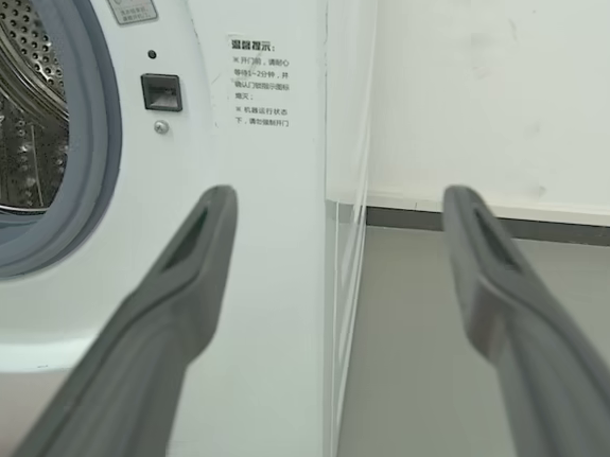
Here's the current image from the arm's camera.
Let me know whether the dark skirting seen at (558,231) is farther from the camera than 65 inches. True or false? false
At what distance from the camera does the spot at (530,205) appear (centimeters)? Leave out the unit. 93.7
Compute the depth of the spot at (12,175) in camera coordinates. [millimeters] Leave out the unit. 679
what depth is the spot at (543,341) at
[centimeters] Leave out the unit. 7.5
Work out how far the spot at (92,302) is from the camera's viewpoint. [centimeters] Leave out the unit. 42.1
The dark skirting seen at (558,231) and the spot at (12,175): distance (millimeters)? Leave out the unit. 887
